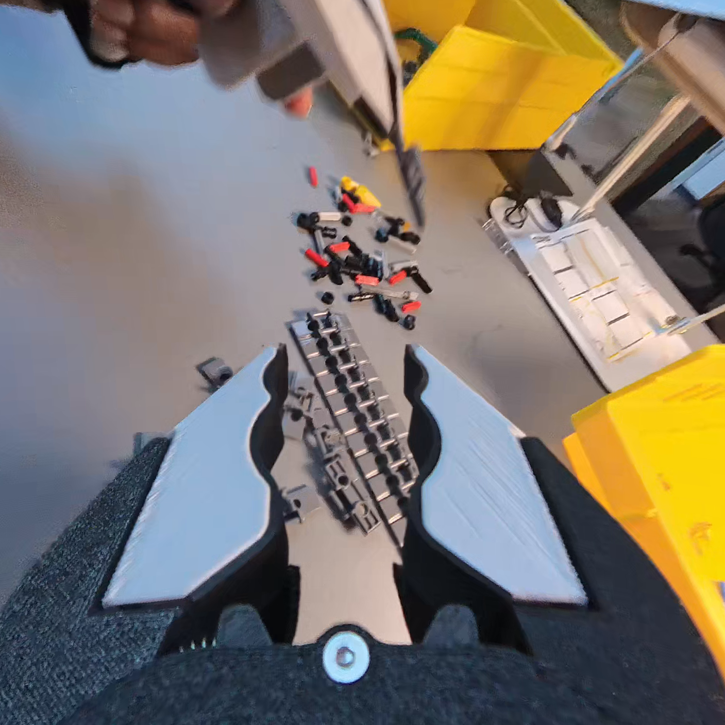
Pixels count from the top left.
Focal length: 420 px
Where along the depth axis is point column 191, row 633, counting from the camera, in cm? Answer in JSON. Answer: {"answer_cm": 5.9}
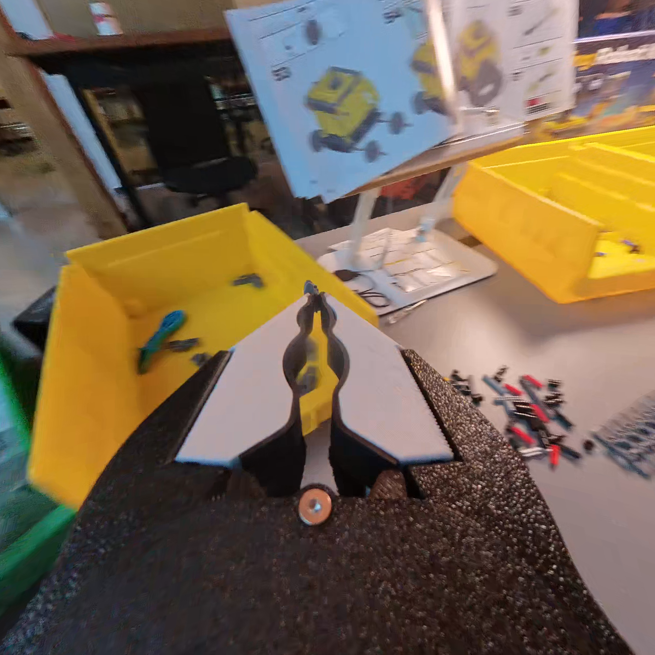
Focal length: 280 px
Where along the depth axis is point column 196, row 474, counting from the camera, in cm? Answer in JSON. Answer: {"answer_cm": 6.1}
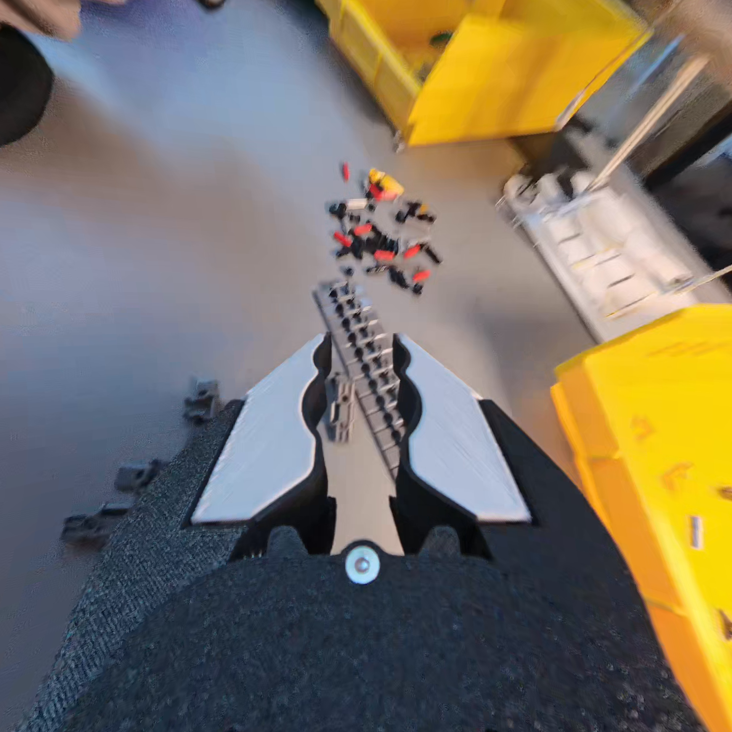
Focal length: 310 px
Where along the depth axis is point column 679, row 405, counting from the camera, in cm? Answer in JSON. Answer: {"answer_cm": 27.1}
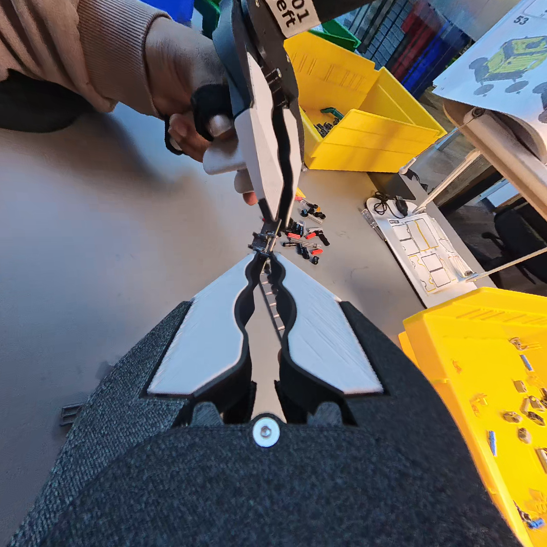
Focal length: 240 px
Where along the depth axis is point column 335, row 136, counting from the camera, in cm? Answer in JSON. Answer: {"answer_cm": 34.0}
